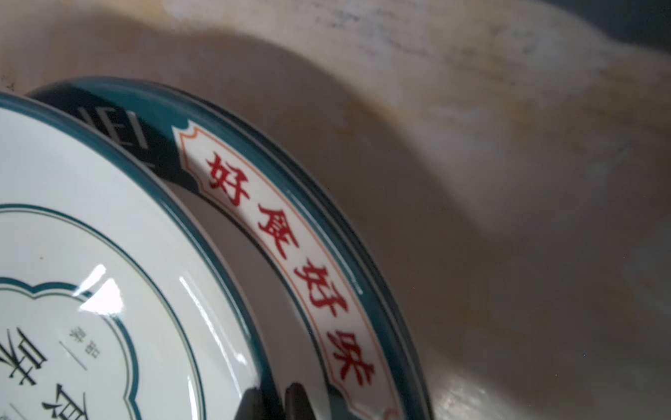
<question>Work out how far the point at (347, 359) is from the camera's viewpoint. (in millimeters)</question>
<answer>85 millimeters</answer>
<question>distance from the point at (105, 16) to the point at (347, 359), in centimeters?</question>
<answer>13.9 centimeters</answer>
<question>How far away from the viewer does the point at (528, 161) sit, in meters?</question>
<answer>0.091 meters</answer>
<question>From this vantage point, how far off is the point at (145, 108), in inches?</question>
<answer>3.2 inches</answer>
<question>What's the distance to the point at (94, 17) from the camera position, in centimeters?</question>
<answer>11.5 centimeters</answer>
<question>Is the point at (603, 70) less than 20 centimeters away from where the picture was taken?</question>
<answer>yes</answer>
